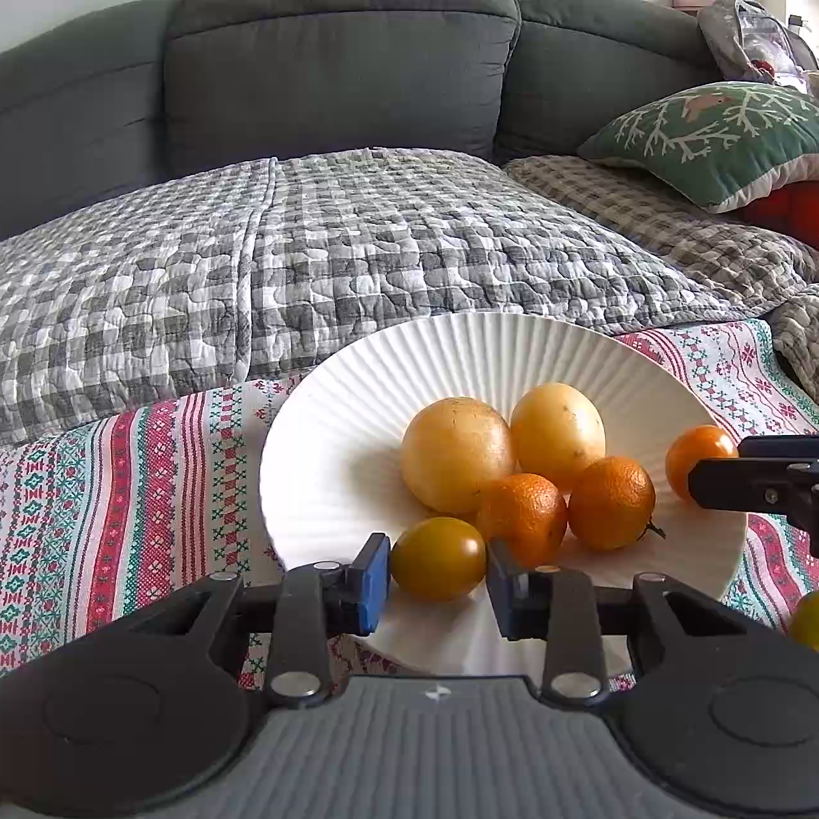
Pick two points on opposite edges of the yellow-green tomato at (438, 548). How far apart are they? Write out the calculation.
Actual size ≈ 2.8 cm
Edge pixels: (438, 516), (438, 603)
Size in pixels = 603 - 516 = 87 px
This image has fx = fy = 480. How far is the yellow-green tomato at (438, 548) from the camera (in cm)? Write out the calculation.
Depth = focal length × actual size / size in pixels = 480 × 2.8 / 87 = 15.4 cm
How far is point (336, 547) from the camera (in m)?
0.17
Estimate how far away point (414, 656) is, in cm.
13.3
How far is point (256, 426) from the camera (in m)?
0.24
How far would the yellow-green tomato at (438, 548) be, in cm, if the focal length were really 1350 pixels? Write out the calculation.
Depth = focal length × actual size / size in pixels = 1350 × 2.8 / 87 = 43.4 cm
